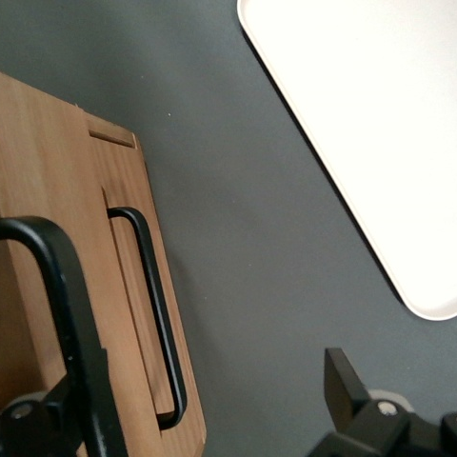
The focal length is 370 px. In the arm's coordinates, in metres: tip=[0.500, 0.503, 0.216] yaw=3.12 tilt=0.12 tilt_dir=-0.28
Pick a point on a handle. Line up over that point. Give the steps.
Handle: at (168, 419)
Spot straight below the gripper: (254, 257)
Error right in the picture ≈ -0.055 m
Error up in the picture ≈ -0.099 m
Picture right, in the arm's axes = (cos(yaw), sin(yaw)) = (cos(3.12), sin(3.12)) = (-1.000, 0.022)
Picture up, in the arm's axes = (-sin(yaw), cos(yaw)) = (-0.022, -1.000)
Move = error right * picture right + error up * picture up = -0.055 * (-1.000, 0.022) + (-0.099) * (-0.022, -1.000) = (0.057, 0.098) m
New position = tip + move = (0.500, 0.503) + (0.057, 0.098) = (0.557, 0.601) m
Length of the move = sqrt(0.057^2 + 0.098^2) = 0.113 m
Lined up before the move (within 0.02 m)? 0.113 >= 0.02, so no
